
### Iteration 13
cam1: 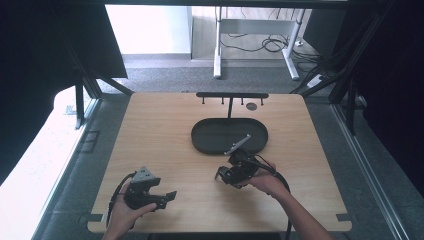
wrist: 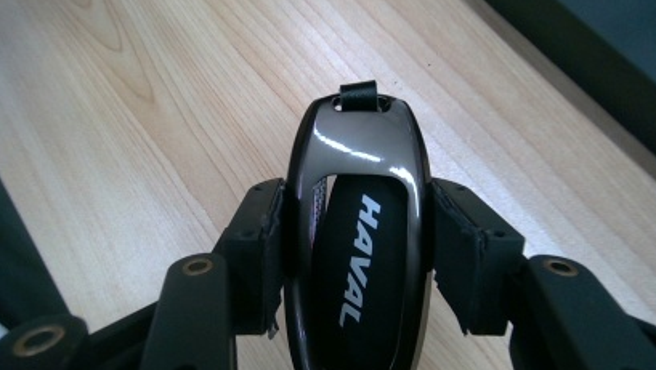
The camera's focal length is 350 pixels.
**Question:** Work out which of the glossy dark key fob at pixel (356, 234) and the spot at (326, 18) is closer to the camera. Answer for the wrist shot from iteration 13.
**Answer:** The glossy dark key fob at pixel (356, 234)

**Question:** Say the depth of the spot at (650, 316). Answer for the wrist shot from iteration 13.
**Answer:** 5.6 inches


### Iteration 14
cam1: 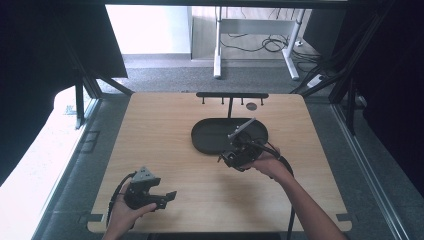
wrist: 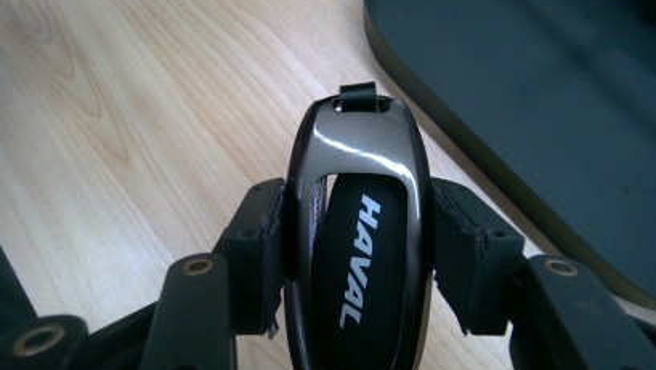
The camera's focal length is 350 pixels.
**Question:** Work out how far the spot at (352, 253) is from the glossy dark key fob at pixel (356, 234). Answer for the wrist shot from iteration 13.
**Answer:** 0.2 inches

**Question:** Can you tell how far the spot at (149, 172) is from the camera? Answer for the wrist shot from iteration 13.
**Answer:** 7.3 inches

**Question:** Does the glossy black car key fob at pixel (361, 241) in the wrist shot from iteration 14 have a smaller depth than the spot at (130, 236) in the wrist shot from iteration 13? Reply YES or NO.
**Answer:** YES

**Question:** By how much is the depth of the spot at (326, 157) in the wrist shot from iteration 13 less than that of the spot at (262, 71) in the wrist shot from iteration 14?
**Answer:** 5.4 inches

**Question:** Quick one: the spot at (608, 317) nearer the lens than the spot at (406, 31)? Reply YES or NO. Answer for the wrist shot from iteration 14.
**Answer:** YES

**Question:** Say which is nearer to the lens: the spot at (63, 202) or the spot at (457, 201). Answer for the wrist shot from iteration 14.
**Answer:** The spot at (457, 201)

